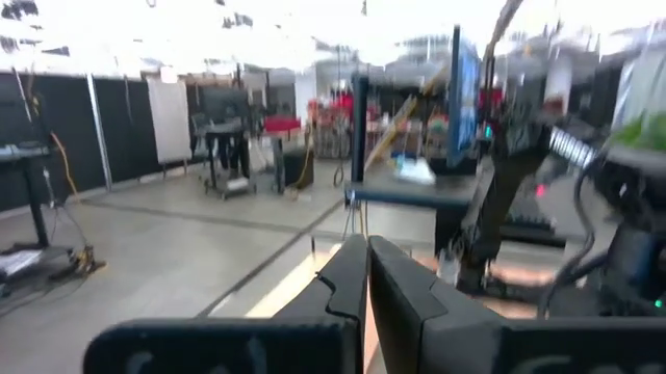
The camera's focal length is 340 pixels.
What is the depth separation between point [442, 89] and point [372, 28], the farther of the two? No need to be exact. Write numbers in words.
Three hundred seventy-one centimetres
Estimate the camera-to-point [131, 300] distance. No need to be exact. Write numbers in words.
Two hundred twenty-three centimetres
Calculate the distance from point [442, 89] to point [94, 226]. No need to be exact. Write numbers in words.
Three hundred eighty-one centimetres
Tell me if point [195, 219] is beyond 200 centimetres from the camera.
Yep
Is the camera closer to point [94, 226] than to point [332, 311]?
Nope
